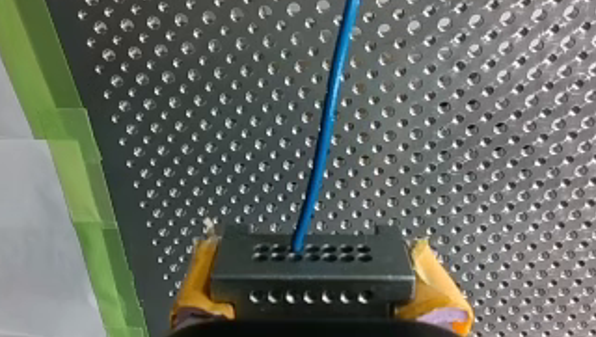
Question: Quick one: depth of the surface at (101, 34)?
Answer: 41 centimetres

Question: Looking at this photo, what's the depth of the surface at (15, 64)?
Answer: 43 centimetres

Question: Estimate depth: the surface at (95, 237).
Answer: 50 centimetres

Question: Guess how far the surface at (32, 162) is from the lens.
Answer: 47 centimetres

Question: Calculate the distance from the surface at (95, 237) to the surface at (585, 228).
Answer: 41 centimetres

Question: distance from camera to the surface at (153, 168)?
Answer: 46 centimetres

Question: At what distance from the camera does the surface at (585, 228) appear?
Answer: 45 centimetres

